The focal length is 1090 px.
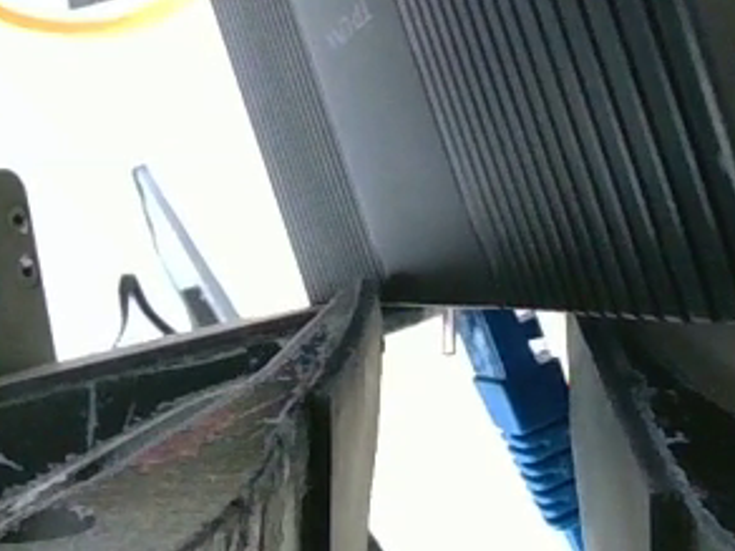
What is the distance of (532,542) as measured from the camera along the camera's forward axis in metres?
0.21

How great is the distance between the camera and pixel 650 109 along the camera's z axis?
0.07 meters

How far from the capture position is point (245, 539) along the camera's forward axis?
0.242 ft

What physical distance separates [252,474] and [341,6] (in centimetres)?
5.9

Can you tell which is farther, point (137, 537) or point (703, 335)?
point (703, 335)

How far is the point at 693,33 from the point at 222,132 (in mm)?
350

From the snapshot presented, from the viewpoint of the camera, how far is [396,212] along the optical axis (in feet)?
0.42

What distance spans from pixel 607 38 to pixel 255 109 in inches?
4.73

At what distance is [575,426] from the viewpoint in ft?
0.45

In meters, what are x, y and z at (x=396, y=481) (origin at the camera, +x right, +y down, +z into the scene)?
(0.009, 0.057, 0.315)

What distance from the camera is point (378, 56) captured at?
0.381ft

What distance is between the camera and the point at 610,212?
76 mm

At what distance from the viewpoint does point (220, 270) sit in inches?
21.51

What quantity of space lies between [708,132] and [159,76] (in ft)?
1.63

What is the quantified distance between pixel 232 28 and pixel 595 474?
3.88 inches

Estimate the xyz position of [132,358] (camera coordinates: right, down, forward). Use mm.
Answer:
(-34, 12, 166)

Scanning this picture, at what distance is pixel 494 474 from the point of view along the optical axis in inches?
8.80

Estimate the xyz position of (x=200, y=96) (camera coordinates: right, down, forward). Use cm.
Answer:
(-6.3, -6.9, 42.6)

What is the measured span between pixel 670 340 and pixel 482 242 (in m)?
0.04
